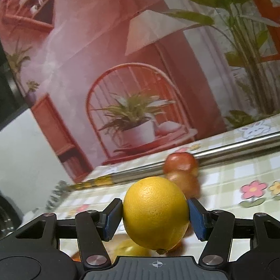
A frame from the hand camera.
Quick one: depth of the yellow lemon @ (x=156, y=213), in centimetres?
11.3

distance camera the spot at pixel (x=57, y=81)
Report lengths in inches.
33.6

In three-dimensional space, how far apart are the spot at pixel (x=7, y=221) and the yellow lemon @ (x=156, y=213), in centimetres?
168.1

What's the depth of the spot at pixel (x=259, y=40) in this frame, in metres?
0.521

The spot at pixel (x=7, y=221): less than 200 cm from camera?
Yes

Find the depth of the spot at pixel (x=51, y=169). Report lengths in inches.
55.7

